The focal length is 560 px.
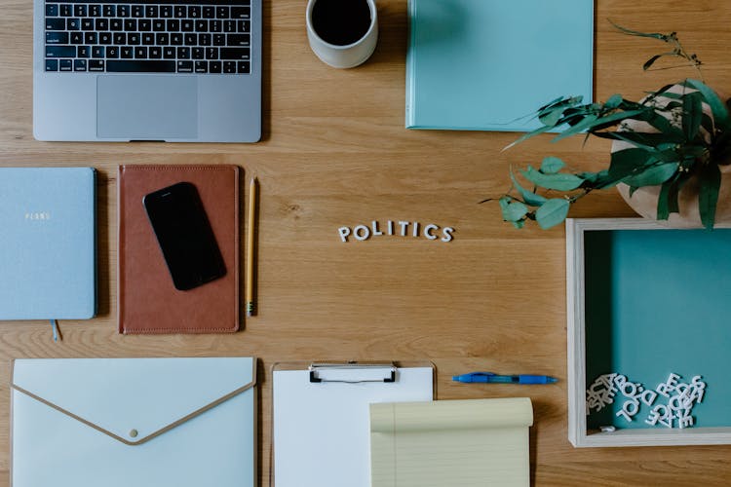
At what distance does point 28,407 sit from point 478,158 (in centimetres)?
66

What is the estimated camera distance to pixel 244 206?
74cm

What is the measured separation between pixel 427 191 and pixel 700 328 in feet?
1.34

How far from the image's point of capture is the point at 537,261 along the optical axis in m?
0.75

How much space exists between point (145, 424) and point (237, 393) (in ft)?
0.40

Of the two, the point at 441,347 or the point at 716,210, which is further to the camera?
the point at 441,347

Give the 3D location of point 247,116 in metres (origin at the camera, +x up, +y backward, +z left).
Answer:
(0.16, -0.72, 0.15)

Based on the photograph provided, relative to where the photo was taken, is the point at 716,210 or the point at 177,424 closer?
the point at 716,210

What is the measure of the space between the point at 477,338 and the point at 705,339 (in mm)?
306

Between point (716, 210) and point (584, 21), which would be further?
point (584, 21)

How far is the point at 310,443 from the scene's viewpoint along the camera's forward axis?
0.73 m

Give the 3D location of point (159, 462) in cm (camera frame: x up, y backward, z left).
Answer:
(-28, -72, 27)

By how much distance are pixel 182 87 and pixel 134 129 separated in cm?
8

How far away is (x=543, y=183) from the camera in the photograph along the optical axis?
54 centimetres

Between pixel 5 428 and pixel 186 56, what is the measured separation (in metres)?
0.54

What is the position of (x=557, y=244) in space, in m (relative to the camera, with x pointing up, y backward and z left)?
(0.00, -0.75, -0.26)

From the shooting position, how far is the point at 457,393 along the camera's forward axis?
75cm

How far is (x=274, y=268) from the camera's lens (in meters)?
0.74

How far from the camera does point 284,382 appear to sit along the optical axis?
73 centimetres

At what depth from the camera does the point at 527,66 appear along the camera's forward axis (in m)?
0.72

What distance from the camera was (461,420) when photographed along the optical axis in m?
0.71
